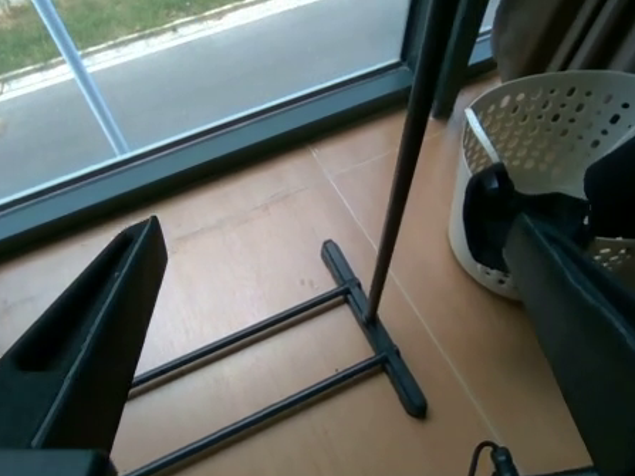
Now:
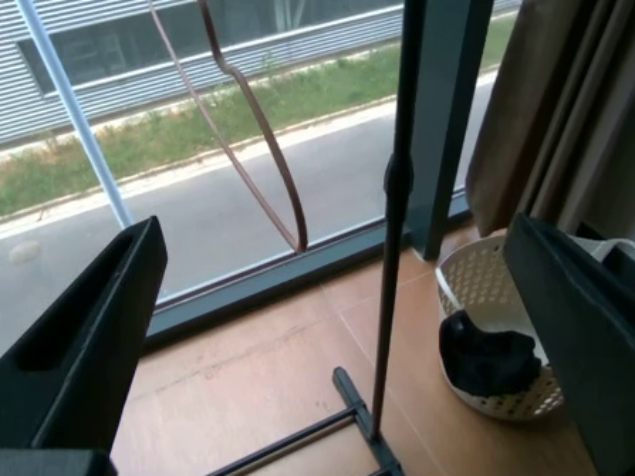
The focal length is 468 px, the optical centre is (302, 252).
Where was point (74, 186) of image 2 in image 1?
[35, 56]
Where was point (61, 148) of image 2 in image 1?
[15, 10]
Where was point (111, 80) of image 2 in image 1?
out of view
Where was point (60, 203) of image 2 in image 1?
[21, 76]
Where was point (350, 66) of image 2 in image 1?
out of view
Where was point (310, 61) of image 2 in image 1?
out of view
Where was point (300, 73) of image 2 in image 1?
out of view
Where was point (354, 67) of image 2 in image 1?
out of view
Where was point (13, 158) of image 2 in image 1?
out of view
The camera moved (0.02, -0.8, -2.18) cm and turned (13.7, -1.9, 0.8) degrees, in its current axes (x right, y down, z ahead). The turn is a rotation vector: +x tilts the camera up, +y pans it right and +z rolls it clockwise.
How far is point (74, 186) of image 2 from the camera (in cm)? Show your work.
Match in image 1: (35, 56)
Lens distortion: small
Corrected for the turn = (35, 56) rotated by (-13.7, 1.9, -0.8) degrees = (70, 183)
Disparity in x = 70 - 74 = -4 px, too small to triangulate
Depth by eye: about 118.6 cm
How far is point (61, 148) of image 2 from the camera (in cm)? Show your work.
Match in image 1: (15, 10)
Lens distortion: small
Corrected for the turn = (15, 10) rotated by (-13.7, 1.9, -0.8) degrees = (57, 145)
Disparity in x = 57 - 61 = -4 px, too small to triangulate
Depth by eye: about 111.2 cm
